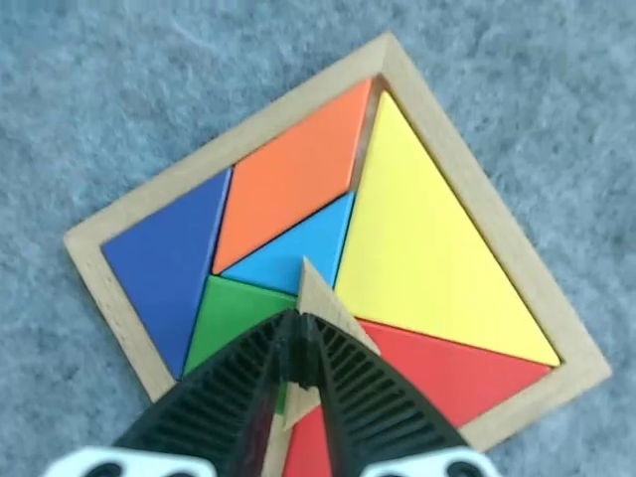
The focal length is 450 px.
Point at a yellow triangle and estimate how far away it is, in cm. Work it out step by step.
Location: (420, 272)
Edges: (347, 308), (473, 226)
Apparent span = √((473 - 347)² + (308 - 226)²) = 150 px
Real span ≈ 4.3 cm
Depth = focal length · real span / apparent span = 450 · 4.3 / 150 = 12.9 cm
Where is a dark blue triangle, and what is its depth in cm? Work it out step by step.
Location: (160, 258)
Edges: (102, 250), (208, 275)
Apparent span = √((208 - 102)² + (275 - 250)²) = 109 px
Real span ≈ 3.3 cm
Depth = focal length · real span / apparent span = 450 · 3.3 / 109 = 13.6 cm
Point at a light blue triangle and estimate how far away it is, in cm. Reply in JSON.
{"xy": [274, 265], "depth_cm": 13.2}
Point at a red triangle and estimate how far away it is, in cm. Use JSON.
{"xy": [464, 380], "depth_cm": 12.9}
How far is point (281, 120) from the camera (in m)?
0.14
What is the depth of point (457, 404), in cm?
12.9
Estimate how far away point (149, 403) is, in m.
0.14
